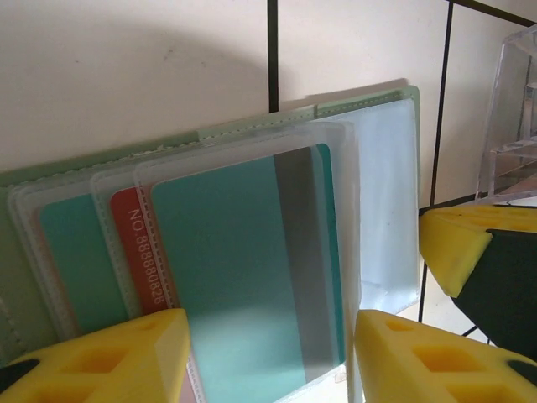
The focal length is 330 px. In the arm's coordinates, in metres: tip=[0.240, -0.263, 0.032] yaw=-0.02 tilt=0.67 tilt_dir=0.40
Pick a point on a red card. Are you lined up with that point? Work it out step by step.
Red card: at (135, 253)
Where the gripper would land if lowered vertically: (250, 308)
Offset right in the picture ≈ -0.030 m
Offset up in the picture ≈ 0.023 m
Picture right, in the arm's axes = (cos(yaw), sin(yaw)) = (cos(-0.02), sin(-0.02)) = (1.000, -0.020)
Picture up, in the arm's axes = (-sin(yaw), cos(yaw)) = (0.020, 1.000)
Move = offset right × picture right + offset up × picture up = -0.030 × (1.000, -0.020) + 0.023 × (0.020, 1.000) = (-0.030, 0.024) m
Target = tip + move = (0.240, -0.263) + (-0.030, 0.024) = (0.210, -0.239) m
Distance to move = √((-0.030)² + 0.024²) = 0.038 m
Lined up (within 0.02 m)? 0.038 ≥ 0.02, so no
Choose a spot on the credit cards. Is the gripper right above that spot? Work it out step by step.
Credit cards: at (244, 269)
Where the gripper would land if lowered vertically: (250, 308)
Offset right in the picture ≈ -0.001 m
Offset up in the picture ≈ 0.013 m
Picture right, in the arm's axes = (cos(yaw), sin(yaw)) = (cos(-0.02), sin(-0.02)) = (1.000, -0.020)
Picture up, in the arm's axes = (-sin(yaw), cos(yaw)) = (0.020, 1.000)
Move = offset right × picture right + offset up × picture up = -0.001 × (1.000, -0.020) + 0.013 × (0.020, 1.000) = (-0.001, 0.013) m
Target = tip + move = (0.240, -0.263) + (-0.001, 0.013) = (0.239, -0.250) m
Distance to move = √((-0.001)² + 0.013²) = 0.013 m
Lined up (within 0.02 m)? 0.013 < 0.02, so yes
